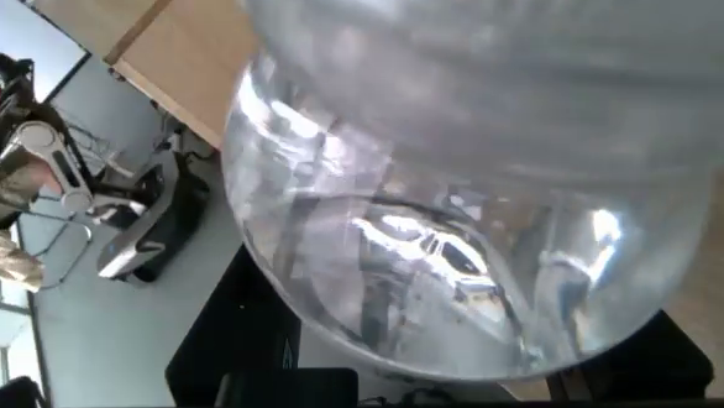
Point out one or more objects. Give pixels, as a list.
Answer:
- clear bottle [471,259]
- counter [162,17]

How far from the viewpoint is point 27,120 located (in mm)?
1355

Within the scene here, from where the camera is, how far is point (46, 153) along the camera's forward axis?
1.392m

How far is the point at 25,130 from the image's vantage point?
53.42 inches

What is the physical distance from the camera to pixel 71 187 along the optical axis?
148.8cm
